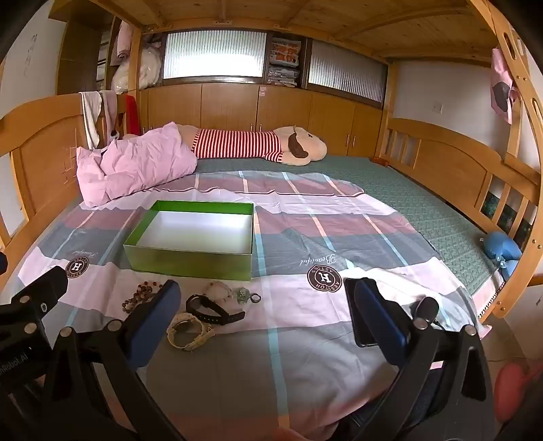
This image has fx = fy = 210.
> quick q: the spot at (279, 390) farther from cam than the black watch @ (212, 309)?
No
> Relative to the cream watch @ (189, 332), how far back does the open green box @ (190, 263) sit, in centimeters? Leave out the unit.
8.5
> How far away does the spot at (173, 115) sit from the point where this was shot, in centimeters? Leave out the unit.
118.2
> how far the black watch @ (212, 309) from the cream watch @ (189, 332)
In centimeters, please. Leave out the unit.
6.3
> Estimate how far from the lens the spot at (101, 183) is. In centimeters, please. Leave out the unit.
58.1
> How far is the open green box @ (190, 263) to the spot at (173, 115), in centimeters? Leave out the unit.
122.7
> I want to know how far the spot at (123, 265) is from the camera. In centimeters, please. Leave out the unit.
39.6
